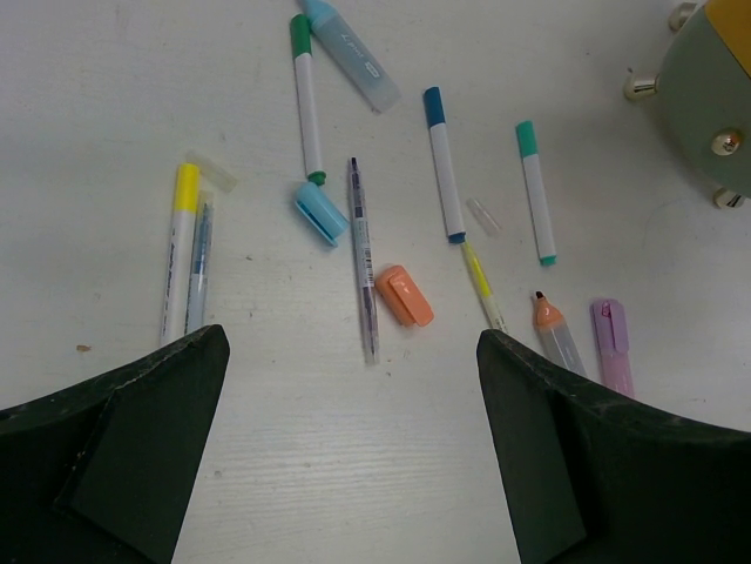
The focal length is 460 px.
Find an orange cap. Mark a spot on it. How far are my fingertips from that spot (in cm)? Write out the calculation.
Where the fingertips would meet: pixel (350, 338), depth ≈ 14.9 cm
Orange cap: pixel (394, 284), depth ≈ 31.4 cm
Forward = object depth − fingertip depth = 31.4 − 14.9 = 16.5 cm
Right of the fingertips ≈ 2.4 cm
Down from the fingertips ≈ -1.8 cm
Total distance = √(forward² + right² + down²) = √(16.5² + 2.4² + (-1.8)²) = 16.8 cm
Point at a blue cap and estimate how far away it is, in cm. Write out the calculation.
Pixel: (311, 200)
Edge pixels: (299, 188), (341, 234)
Apparent size = √((341 − 299)² + (234 − 188)²) = 62 px
Real size ≈ 4.0 cm
Distance = focal length × real size ÷ apparent size = 460 × 4.0 ÷ 62 = 29.7 cm
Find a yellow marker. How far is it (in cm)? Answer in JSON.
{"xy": [484, 288], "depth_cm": 35.1}
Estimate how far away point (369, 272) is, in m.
0.316
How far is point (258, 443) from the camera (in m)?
0.282
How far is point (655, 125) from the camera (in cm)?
45.7
